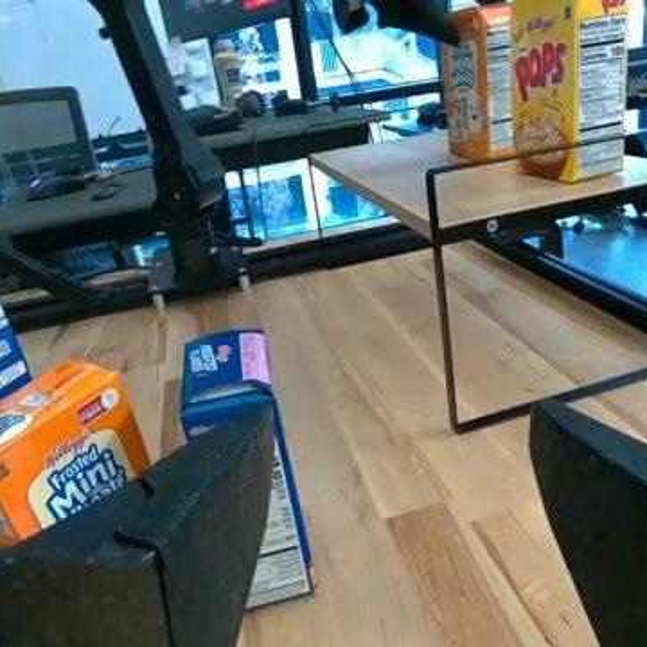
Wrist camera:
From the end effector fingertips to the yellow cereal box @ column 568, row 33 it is 34.9 centimeters.
